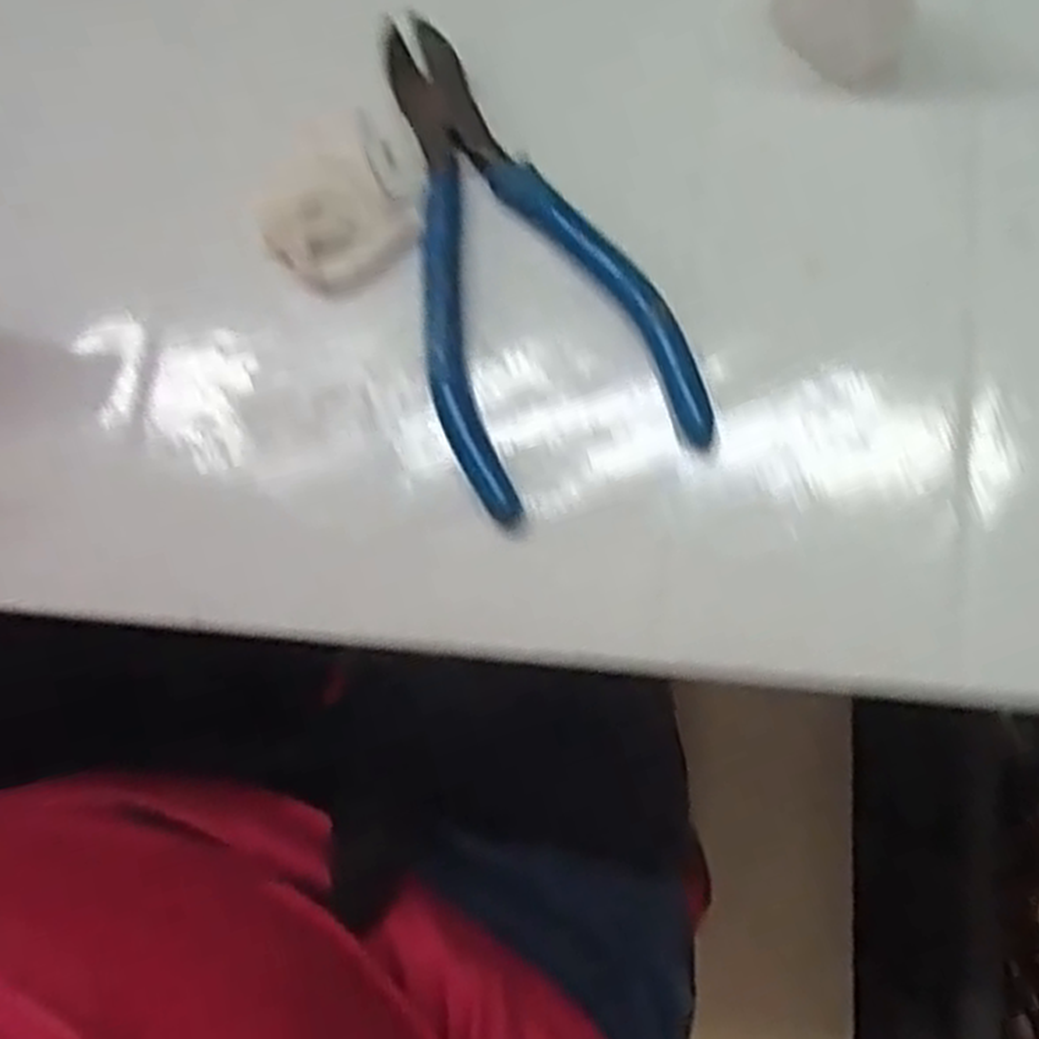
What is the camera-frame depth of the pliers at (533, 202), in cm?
26.6
